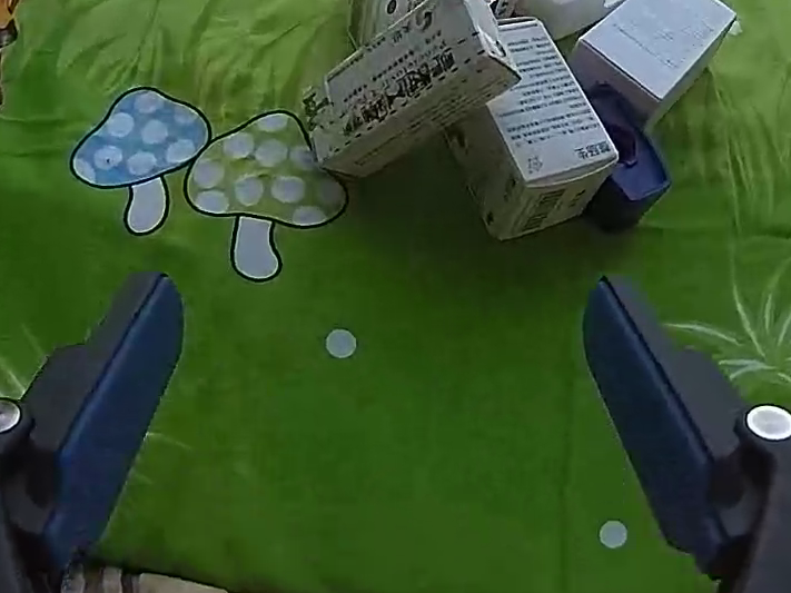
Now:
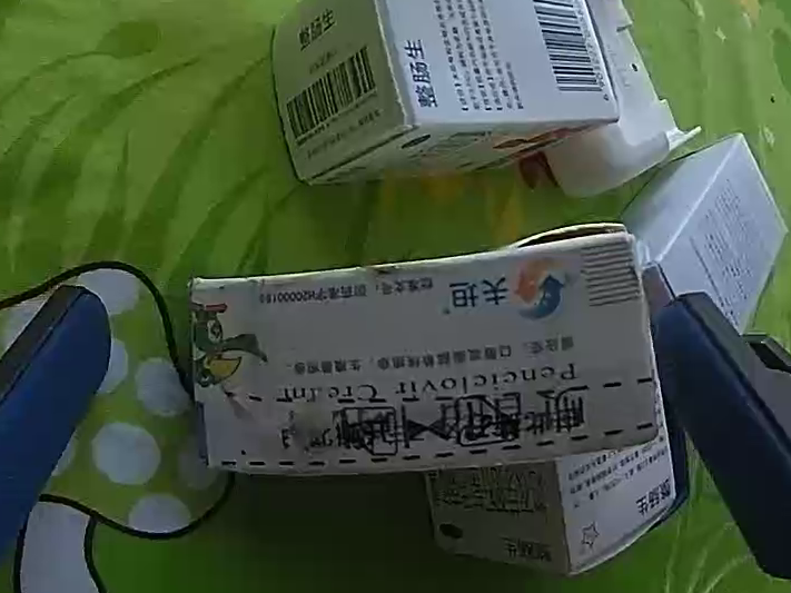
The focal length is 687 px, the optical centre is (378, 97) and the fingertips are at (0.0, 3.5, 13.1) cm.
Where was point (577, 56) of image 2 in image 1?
out of view
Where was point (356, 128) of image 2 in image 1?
[368, 14]
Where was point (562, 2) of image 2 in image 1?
out of view
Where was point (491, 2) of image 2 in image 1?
out of view
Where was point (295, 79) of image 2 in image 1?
[348, 14]
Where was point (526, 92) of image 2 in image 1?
out of view
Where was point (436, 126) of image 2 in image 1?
out of view
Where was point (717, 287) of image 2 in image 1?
[646, 46]
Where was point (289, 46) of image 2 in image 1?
[342, 3]
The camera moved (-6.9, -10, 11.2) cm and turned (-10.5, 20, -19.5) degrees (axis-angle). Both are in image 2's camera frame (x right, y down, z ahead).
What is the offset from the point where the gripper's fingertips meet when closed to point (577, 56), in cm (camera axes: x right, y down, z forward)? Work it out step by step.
Match in image 1: out of view, so can't triangulate
Depth ≈ 15.6 cm
Right of the camera ≈ 4.7 cm
Down from the camera ≈ -1.0 cm
From the fingertips = (right, down, depth) - fingertips = (4.7, -1.0, 15.6) - (0.0, 3.5, 13.1) = (4.7, -4.5, 2.5) cm
Would the fingertips close on that exact spot? no
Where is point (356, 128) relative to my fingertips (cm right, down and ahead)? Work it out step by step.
Match in image 1: (368, 14)
Lens distortion: small
Corrected for the turn = (368, 14) rotated by (10.5, -20, 19.5) degrees = (171, -168)
Shift in y = -168 - 128 = -296 px
Pixels from centre = -168 - 97 = -265 px
Depth = (focal length × move down - pixels from centre × move ahead) / shift = (687 × (-10) - (-265) × 11.2) / (-296) = (-6870 - (-2968)) / (-296) = -3902 / (-296) = 13.2 cm
Right of the camera = (x - centre x) × depth / focal length = (356 - 378) × 13.2 / 687 = -0.4 cm
Down from the camera = (y - centre y) × depth / focal length = (128 - 97) × 13.2 / 687 = 0.6 cm
From the fingertips = (right, down, depth) - fingertips = (-0.4, 0.6, 13.2) - (0.0, 3.5, 13.1) = (-0.4, -2.9, 0.1) cm
Would the fingertips close on that exact spot? no
